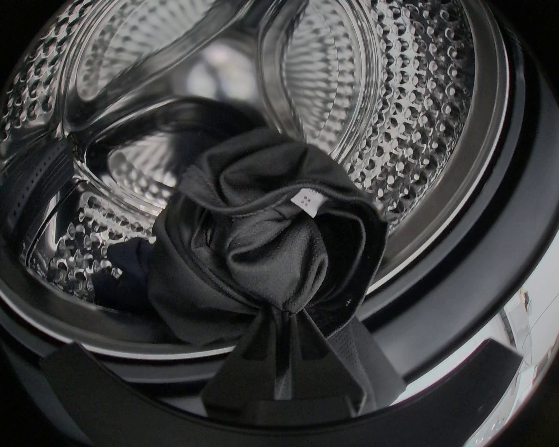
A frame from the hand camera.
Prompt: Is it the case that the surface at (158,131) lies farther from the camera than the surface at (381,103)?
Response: No.

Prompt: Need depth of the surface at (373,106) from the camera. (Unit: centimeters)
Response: 20.0 centimetres.

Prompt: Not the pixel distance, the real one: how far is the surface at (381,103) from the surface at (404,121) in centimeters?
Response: 5.3 centimetres.

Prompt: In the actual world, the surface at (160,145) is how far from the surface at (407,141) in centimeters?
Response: 36.9 centimetres.

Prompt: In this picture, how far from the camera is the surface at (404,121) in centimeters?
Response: 16.9 centimetres.

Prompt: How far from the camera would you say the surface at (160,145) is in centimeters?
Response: 15.9 centimetres.

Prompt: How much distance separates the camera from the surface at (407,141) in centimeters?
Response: 17.9 centimetres.

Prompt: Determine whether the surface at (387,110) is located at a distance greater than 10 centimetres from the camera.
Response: Yes.

